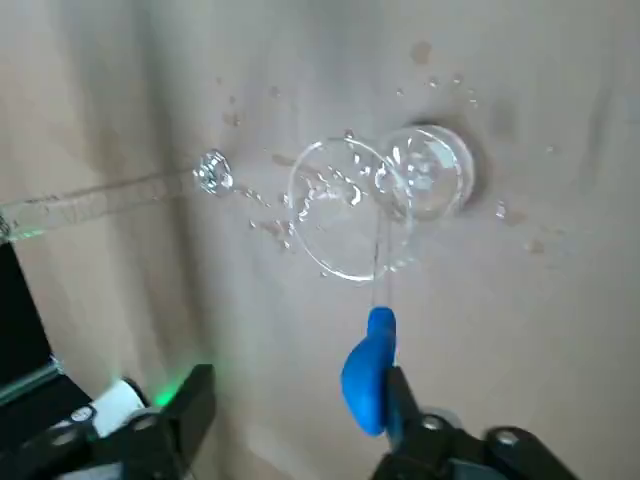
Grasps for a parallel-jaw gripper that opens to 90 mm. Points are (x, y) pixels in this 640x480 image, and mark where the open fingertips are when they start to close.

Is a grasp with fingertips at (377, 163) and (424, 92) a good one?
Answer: No

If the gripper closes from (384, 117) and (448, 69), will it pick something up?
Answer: No

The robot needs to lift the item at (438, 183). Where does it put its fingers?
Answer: [[394, 193], [448, 121]]

